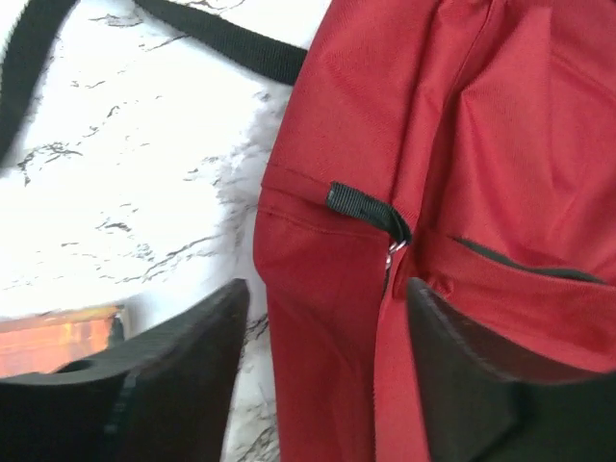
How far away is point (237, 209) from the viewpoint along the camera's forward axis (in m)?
0.218

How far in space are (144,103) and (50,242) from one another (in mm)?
75

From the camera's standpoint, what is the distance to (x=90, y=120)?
19.6cm

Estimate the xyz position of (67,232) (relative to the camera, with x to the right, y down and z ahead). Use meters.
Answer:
(-0.106, 0.001, 0.195)

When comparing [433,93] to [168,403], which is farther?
[433,93]

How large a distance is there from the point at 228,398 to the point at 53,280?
115 millimetres

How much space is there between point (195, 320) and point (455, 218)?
0.503 feet

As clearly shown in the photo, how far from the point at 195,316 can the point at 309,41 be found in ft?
0.574

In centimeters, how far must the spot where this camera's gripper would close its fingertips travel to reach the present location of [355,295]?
4.1

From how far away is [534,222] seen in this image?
0.240 meters

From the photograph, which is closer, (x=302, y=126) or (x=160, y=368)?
(x=160, y=368)

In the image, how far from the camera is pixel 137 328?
0.204m

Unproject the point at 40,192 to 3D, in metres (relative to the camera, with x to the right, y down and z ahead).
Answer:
(-0.115, -0.017, 0.191)

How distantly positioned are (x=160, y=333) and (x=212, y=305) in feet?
0.068

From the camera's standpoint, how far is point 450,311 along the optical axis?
0.352 feet

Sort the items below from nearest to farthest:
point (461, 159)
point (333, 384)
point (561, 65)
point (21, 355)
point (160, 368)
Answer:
1. point (160, 368)
2. point (21, 355)
3. point (333, 384)
4. point (461, 159)
5. point (561, 65)

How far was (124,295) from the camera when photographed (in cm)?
20.2

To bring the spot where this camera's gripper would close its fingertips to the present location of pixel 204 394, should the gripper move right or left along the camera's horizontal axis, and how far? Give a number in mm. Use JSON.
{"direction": "left", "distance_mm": 32}

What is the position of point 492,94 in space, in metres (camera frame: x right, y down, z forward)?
(0.098, -0.073, 0.213)

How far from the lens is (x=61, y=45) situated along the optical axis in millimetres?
192

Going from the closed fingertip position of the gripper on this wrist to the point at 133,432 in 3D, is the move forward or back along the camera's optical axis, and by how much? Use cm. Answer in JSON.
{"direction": "back", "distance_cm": 7.9}

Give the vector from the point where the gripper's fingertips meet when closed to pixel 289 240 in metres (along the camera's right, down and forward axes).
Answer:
(-0.015, -0.016, 0.045)

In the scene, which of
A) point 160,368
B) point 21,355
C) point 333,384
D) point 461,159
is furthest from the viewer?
point 461,159

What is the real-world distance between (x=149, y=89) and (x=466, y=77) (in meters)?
0.161

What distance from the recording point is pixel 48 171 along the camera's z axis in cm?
19.2

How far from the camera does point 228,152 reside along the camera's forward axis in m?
0.216
